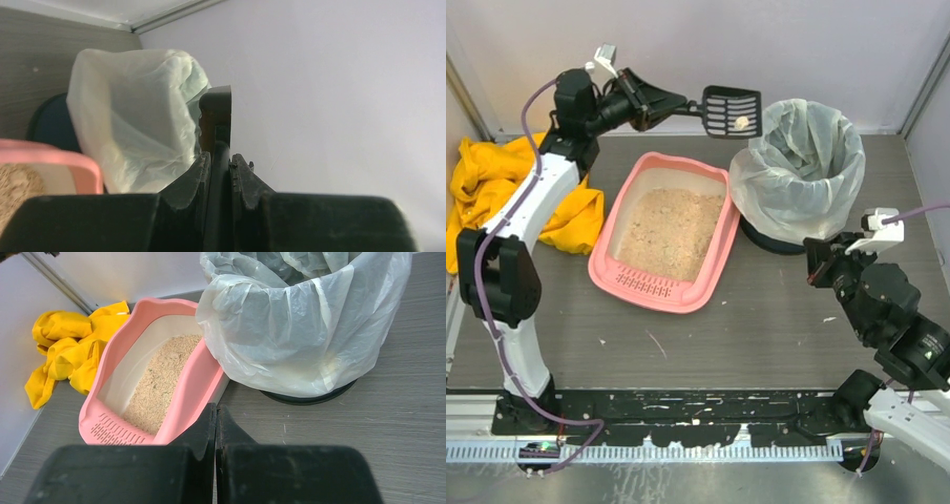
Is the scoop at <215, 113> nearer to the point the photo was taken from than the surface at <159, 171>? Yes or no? yes
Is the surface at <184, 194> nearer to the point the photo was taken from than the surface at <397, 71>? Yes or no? yes
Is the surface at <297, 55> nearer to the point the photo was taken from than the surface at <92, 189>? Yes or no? no
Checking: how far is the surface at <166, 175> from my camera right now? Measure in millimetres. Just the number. 319
